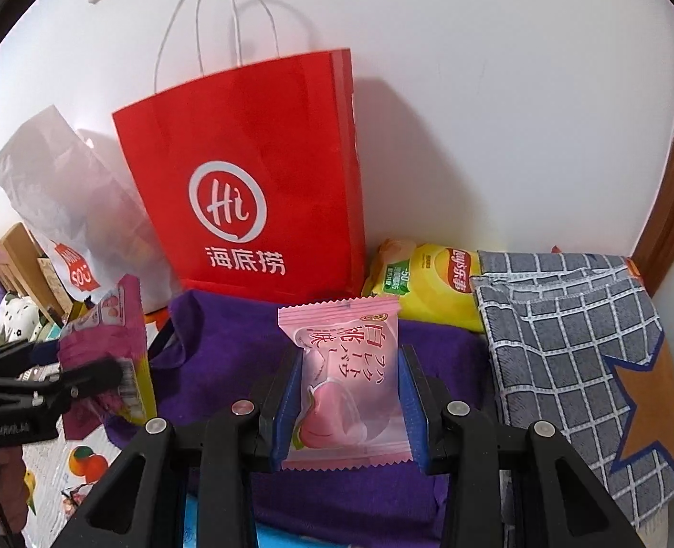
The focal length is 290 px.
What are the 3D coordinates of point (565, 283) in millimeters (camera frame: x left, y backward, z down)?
(-258, -261, 10)

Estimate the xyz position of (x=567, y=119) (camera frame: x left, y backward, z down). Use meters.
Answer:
(-0.259, -0.222, -0.177)

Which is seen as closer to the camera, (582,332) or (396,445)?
(396,445)

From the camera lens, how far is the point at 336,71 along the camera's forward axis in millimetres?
155

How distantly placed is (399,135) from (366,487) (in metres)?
0.337

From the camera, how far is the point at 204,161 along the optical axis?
0.720ft

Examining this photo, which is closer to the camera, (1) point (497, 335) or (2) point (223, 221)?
(1) point (497, 335)

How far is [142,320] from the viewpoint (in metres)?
0.167

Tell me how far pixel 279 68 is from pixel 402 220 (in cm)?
24.3

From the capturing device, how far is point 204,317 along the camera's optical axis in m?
0.337

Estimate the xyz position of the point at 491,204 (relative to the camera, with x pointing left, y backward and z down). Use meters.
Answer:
(-0.188, -0.317, -0.086)

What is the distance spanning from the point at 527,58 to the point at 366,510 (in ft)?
1.458

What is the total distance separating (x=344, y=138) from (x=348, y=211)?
58 mm

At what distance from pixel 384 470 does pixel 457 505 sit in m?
0.196

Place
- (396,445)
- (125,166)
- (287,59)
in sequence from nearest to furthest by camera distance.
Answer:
(396,445) → (287,59) → (125,166)

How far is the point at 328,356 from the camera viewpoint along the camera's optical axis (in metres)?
0.108

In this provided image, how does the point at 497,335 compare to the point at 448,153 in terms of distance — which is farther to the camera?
the point at 448,153

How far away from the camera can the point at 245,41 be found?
23.2cm

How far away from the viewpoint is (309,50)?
0.237m

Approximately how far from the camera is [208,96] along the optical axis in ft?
0.583

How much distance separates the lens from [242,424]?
67 millimetres

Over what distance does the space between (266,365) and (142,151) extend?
251mm

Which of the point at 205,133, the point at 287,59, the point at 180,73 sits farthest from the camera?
the point at 180,73
